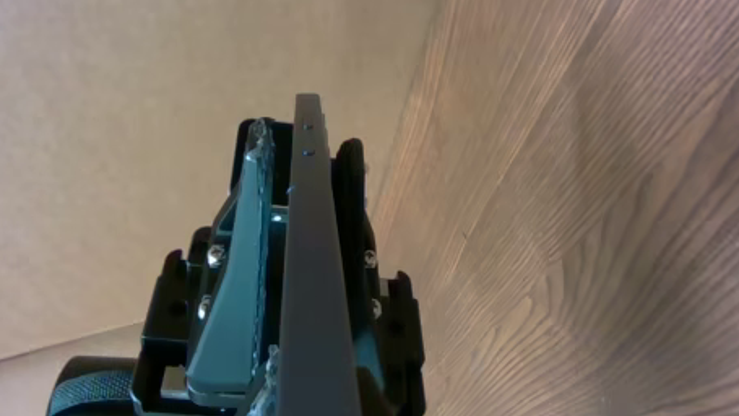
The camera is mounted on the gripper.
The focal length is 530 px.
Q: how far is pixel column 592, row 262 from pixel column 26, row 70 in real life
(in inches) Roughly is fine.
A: about 18 inches
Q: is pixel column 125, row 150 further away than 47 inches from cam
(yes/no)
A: no
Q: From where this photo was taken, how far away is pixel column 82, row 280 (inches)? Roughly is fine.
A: about 27 inches
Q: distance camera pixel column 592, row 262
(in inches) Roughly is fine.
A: about 16 inches
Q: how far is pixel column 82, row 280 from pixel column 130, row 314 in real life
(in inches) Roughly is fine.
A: about 5 inches
